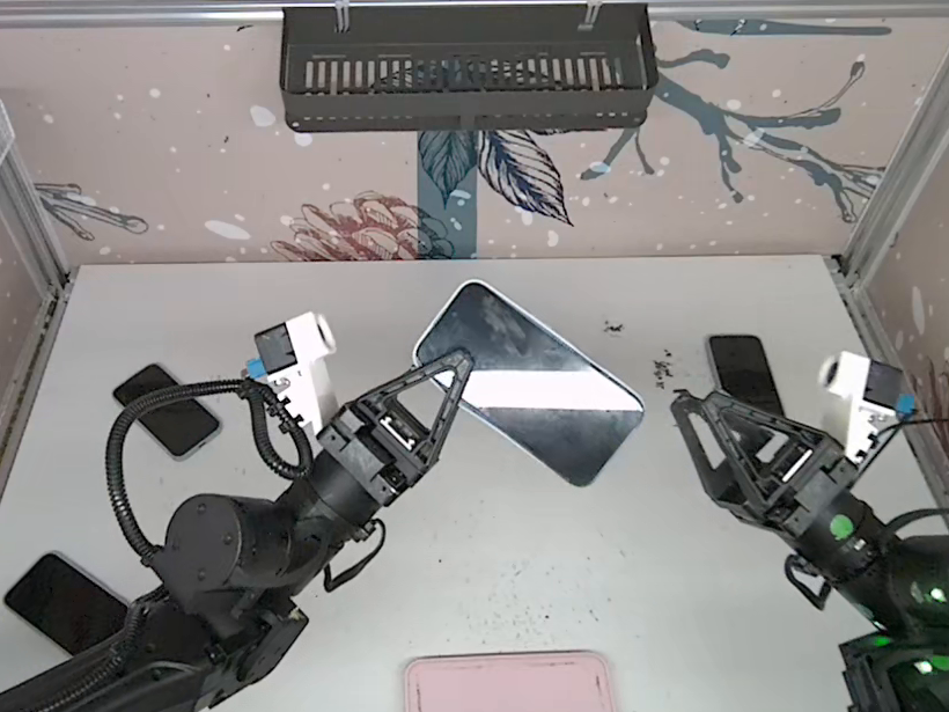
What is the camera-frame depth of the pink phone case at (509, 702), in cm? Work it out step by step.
Real size ≈ 20.5 cm
Edges: (404, 706), (614, 698)
Size in the image = √((614 − 404)² + (706 − 698)²) = 210 px
Focal length ≈ 840 px
Distance = focal length × real size / size in the image = 840 × 20.5 / 210 = 82.0 cm
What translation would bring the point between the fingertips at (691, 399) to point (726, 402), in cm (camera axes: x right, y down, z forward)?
1.1, -0.1, -3.9
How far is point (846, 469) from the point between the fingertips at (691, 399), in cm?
10.9
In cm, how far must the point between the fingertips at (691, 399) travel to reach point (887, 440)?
15.2
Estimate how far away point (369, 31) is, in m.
0.978
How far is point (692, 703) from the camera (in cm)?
84.1
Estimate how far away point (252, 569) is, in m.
0.511
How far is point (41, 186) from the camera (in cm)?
118.8
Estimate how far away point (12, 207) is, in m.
1.175
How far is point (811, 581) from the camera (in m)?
0.596
